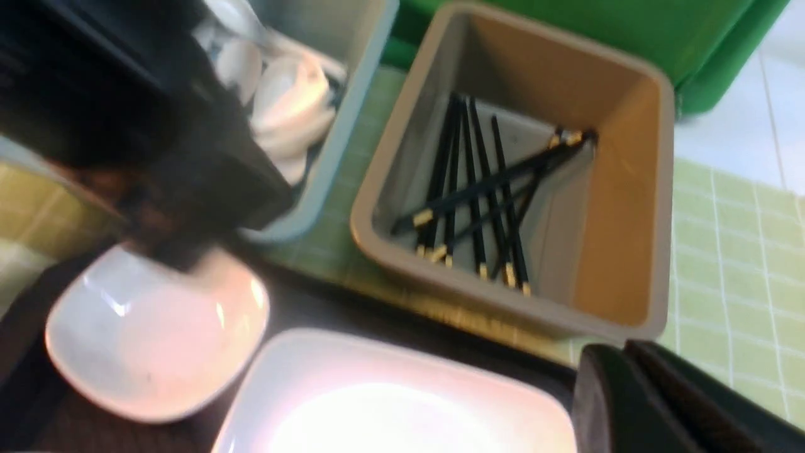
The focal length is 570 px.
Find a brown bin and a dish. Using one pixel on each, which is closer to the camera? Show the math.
Brown bin: at (538, 73), depth ≈ 56.2 cm
Dish: at (155, 331), depth ≈ 40.6 cm
Compare the depths: 40.6 < 56.2
Closer: dish
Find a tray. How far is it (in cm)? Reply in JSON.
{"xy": [51, 422], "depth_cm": 36.6}
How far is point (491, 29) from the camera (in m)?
0.54
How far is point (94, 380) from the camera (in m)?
0.37
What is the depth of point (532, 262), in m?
0.51
